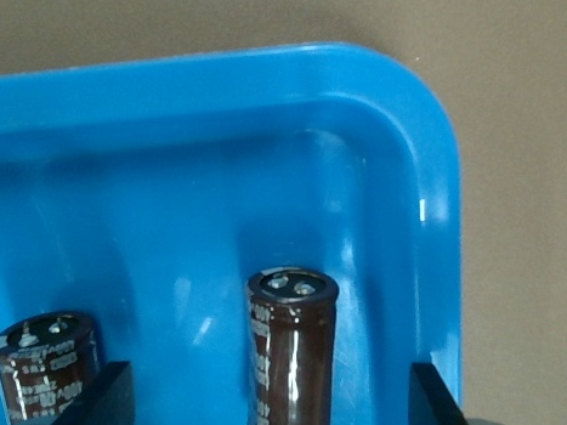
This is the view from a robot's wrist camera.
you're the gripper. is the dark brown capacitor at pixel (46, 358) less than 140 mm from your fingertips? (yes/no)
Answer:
Yes
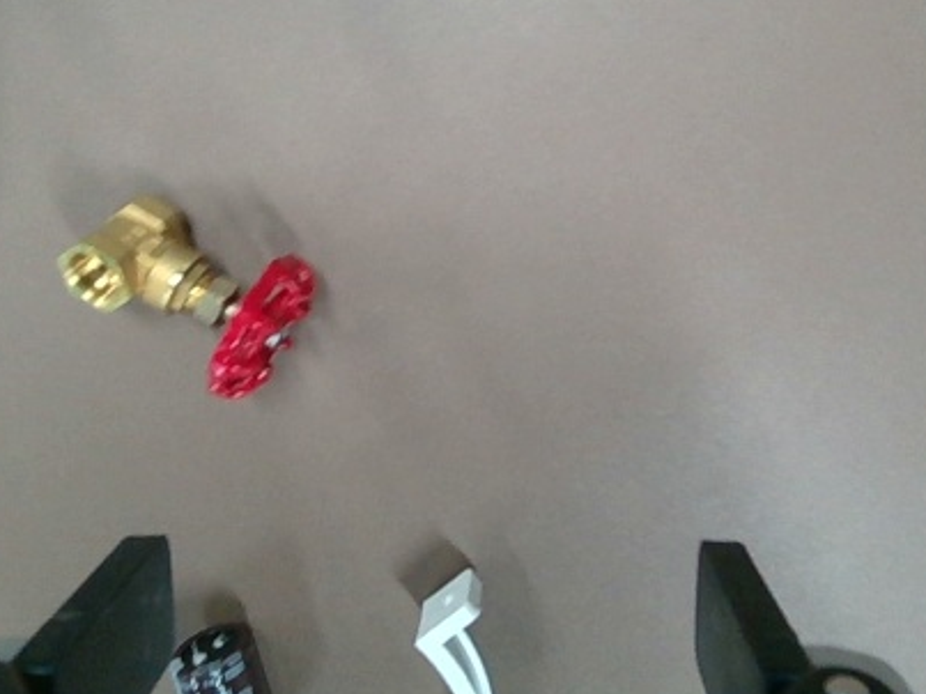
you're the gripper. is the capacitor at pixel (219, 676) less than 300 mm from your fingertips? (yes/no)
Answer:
Yes
